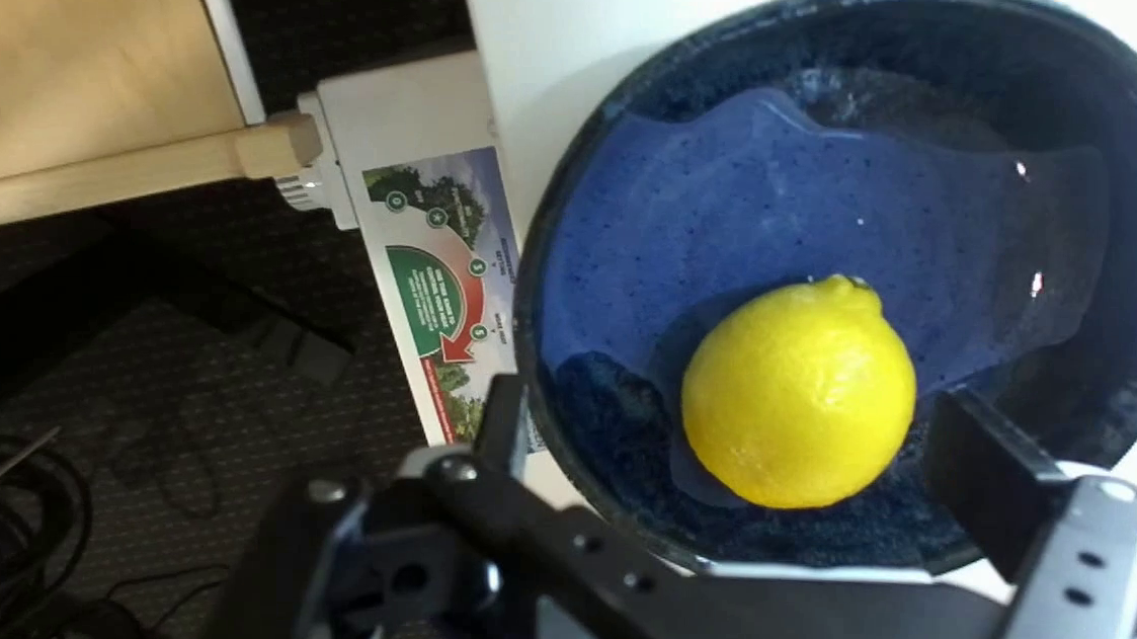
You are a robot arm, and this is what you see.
Would you mind estimating how wide the yellow lemon is? Answer: approx. 77 mm
